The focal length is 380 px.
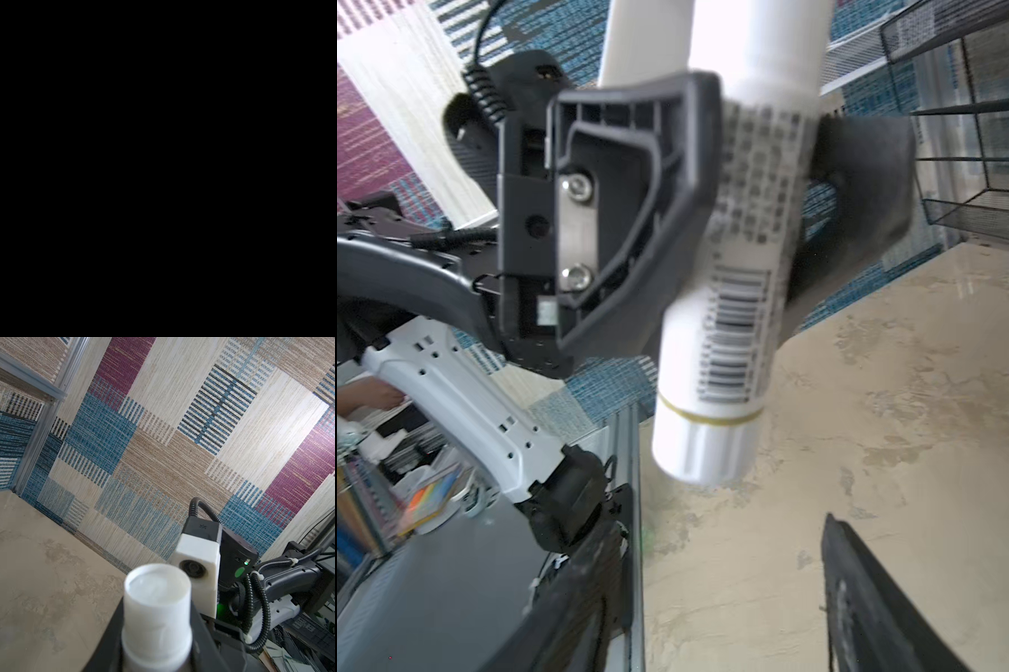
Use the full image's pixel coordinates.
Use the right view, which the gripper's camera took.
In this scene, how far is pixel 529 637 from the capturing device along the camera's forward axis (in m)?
0.065

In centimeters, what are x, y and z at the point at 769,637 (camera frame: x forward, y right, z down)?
(32.4, 8.6, 24.6)

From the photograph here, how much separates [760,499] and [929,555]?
0.183 m

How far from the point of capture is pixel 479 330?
263 mm

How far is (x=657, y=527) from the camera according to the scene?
0.495 m

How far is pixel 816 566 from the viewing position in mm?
347

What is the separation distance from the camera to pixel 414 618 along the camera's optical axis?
0.591 m

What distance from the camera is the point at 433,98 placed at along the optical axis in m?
0.589

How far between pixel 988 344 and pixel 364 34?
910 millimetres

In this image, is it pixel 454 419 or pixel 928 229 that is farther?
pixel 928 229

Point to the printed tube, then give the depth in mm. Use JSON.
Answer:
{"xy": [737, 279], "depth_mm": 64}

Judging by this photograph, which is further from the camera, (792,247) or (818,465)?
(818,465)

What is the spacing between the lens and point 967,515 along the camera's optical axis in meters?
0.308

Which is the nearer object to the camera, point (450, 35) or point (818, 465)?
point (818, 465)

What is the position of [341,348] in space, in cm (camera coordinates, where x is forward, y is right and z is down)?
(35.6, -27.2, 1.0)

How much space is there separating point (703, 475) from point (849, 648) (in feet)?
0.160

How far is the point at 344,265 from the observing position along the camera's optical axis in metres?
0.312

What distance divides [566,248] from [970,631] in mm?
364
